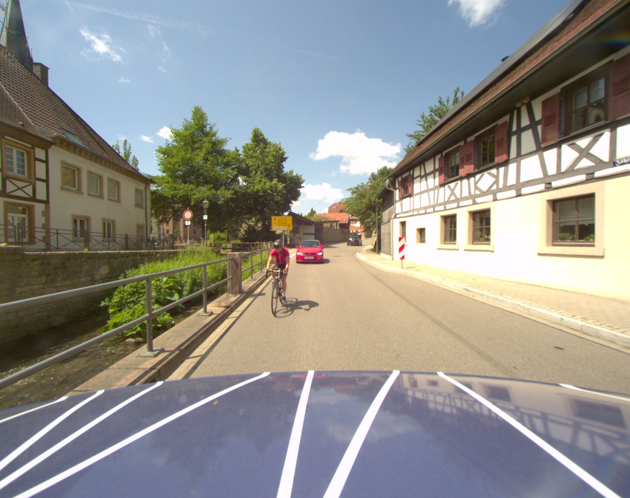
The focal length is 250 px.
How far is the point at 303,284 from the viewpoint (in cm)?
912

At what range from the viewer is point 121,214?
18320mm

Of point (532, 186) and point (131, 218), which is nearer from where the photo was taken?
point (532, 186)

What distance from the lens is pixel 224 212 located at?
99.4ft

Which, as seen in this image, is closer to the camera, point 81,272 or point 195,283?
point 81,272

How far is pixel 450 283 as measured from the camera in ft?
27.1

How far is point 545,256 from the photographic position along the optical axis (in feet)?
21.0

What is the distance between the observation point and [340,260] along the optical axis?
1793 cm

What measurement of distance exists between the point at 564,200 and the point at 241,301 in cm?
824

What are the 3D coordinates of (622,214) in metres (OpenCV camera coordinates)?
(6.02, -0.68, 4.99)

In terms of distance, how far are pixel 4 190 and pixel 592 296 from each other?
2033cm

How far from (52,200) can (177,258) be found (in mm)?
7729

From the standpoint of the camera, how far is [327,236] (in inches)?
1704

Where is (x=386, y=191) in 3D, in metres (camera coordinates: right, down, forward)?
(4.82, -3.85, 16.98)

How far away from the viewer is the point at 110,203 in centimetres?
1716

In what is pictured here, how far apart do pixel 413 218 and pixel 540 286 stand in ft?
24.3

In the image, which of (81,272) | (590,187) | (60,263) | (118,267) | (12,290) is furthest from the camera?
(118,267)

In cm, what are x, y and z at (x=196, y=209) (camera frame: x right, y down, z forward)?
(-1105, -367, 2320)

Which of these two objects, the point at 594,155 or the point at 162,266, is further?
the point at 162,266

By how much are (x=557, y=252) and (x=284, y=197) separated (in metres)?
27.8

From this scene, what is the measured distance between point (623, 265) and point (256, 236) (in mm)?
30476

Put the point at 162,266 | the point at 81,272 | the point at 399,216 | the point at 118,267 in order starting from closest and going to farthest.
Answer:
1. the point at 81,272
2. the point at 118,267
3. the point at 162,266
4. the point at 399,216

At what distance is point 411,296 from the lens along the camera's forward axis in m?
7.01
